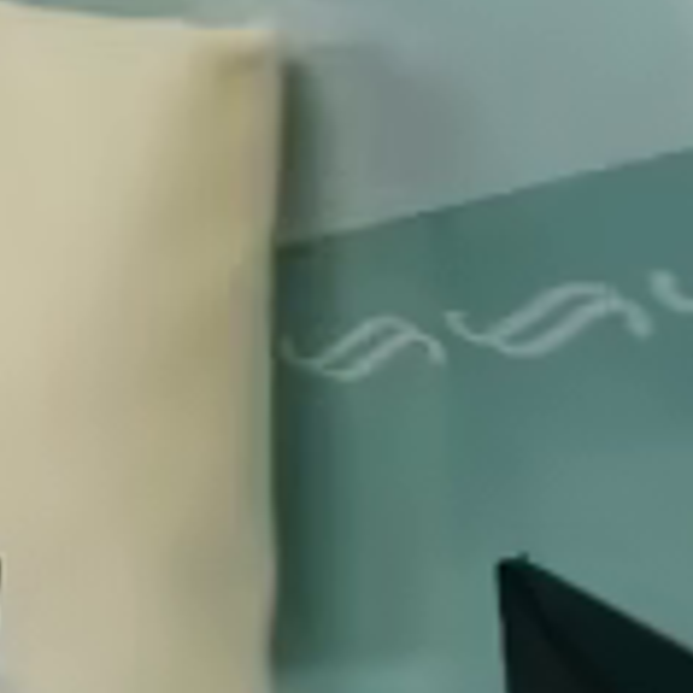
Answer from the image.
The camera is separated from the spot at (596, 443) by 198 millimeters.
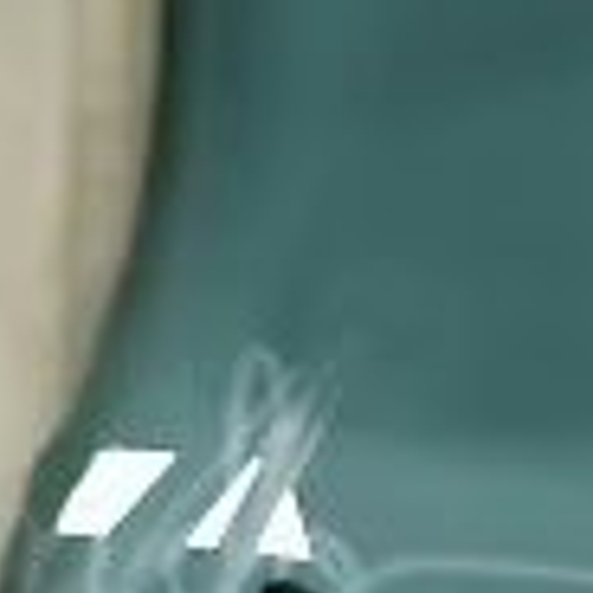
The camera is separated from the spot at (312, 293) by 175 millimeters.
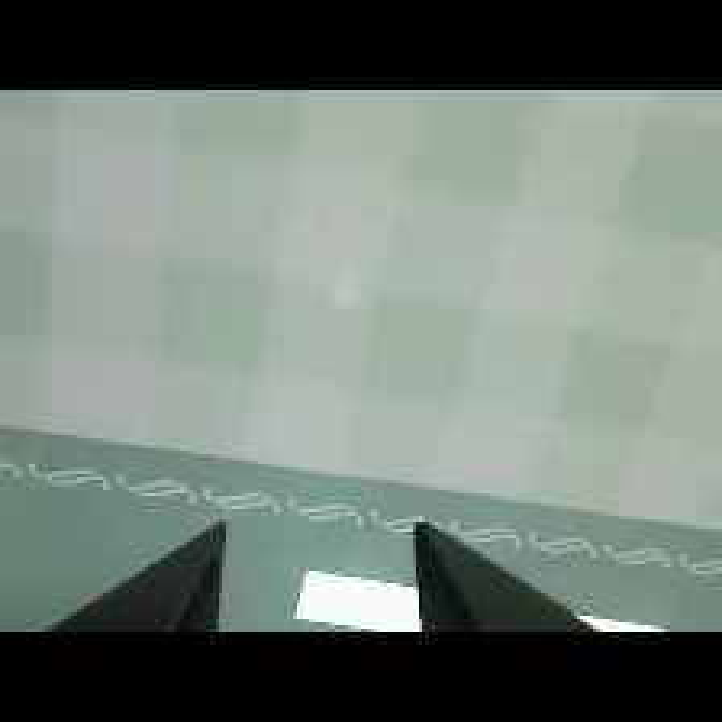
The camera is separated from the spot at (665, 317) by 303 millimeters.
